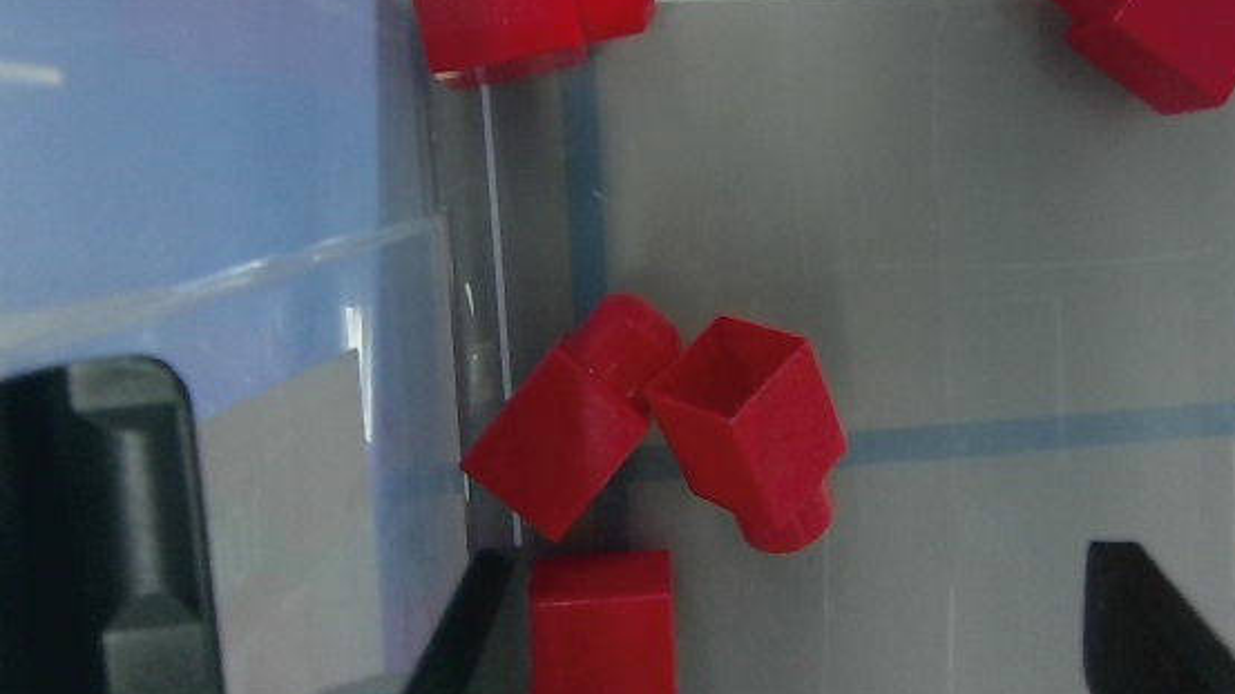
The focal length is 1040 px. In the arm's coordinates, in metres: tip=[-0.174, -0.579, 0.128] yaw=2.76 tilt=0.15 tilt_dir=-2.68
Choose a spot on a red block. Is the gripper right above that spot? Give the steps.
Red block: pixel (1169, 18)
Where the gripper would land: (743, 457)
Gap right in the image ≈ 0.114 m
Gap up in the image ≈ 0.104 m
Image right, in the arm's axes = (cos(yaw), sin(yaw)) = (cos(2.76), sin(2.76)) = (-0.928, 0.372)
Image up, in the arm's axes = (-sin(yaw), cos(yaw)) = (-0.372, -0.928)
Move = gap right × image right + gap up × image up = 0.114 × (-0.928, 0.372) + 0.104 × (-0.372, -0.928) = (-0.144, -0.054) m
New position = tip + move = (-0.174, -0.579) + (-0.144, -0.054) = (-0.318, -0.633) m
Distance to move = √((-0.144)² + (-0.054)²) = 0.154 m
Lined up (within 0.02 m)? 0.154 ≥ 0.02, so no
